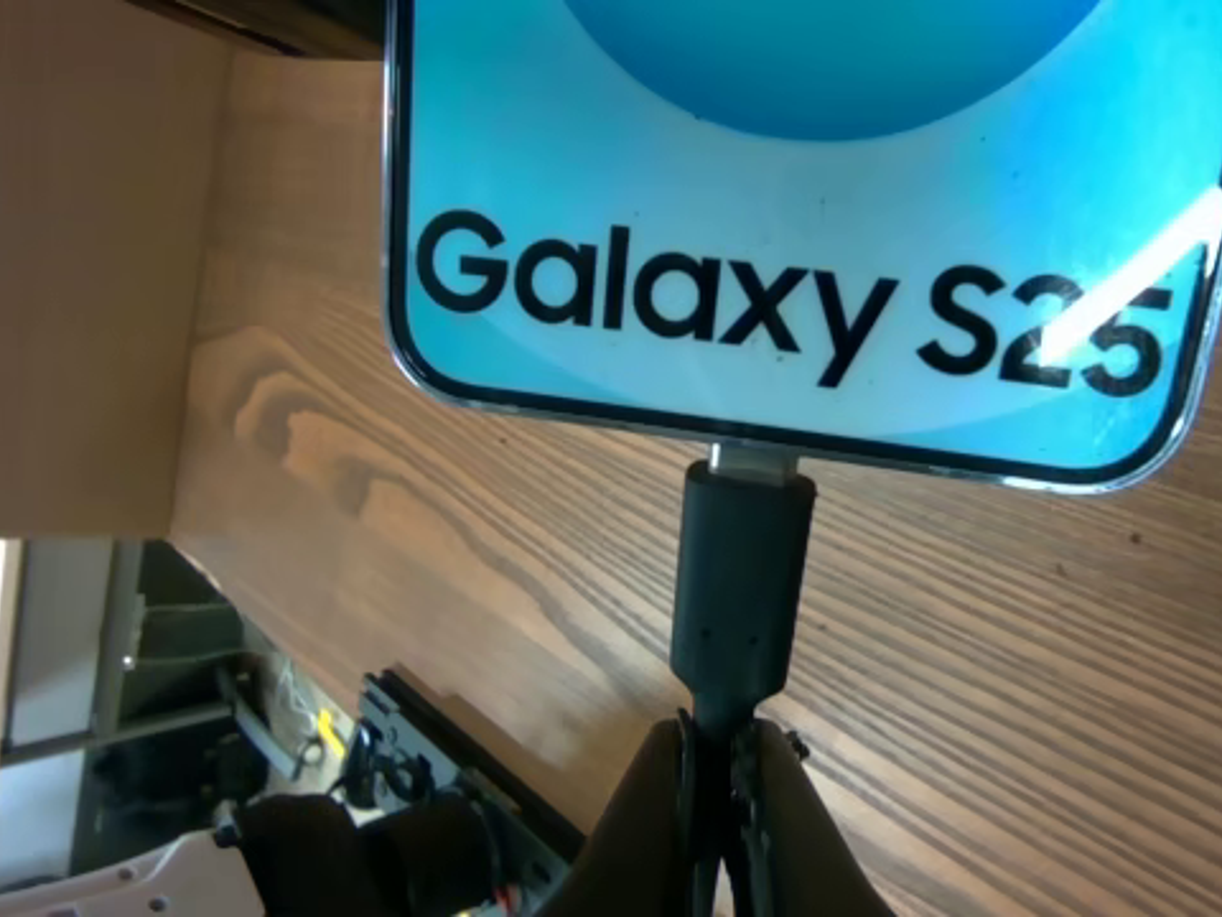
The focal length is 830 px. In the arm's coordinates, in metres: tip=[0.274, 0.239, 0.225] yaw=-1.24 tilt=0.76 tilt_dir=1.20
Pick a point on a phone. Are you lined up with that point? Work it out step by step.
Phone: pixel (803, 230)
Where the gripper would land if it went straight down: (1118, 574)
Gap right in the picture ≈ 0.023 m (measured in the arm's xy plane; from this camera angle, the point appears left of the landing spot)
Gap up in the picture ≈ 0.051 m
Picture right, in the arm's axes = (cos(yaw), sin(yaw)) = (cos(-1.24), sin(-1.24)) = (0.325, -0.946)
Picture up, in the arm's axes = (-sin(yaw), cos(yaw)) = (0.946, 0.325)
Move = gap right * picture right + gap up * picture up = 0.023 * (0.325, -0.946) + 0.051 * (0.946, 0.325) = (0.056, -0.005) m
Goal = tip + move = (0.274, 0.239) + (0.056, -0.005) = (0.330, 0.234) m
Length of the move = sqrt(0.056^2 + (-0.005)^2) = 0.056 m
Lined up (within 0.02 m)? 0.056 >= 0.02, so no
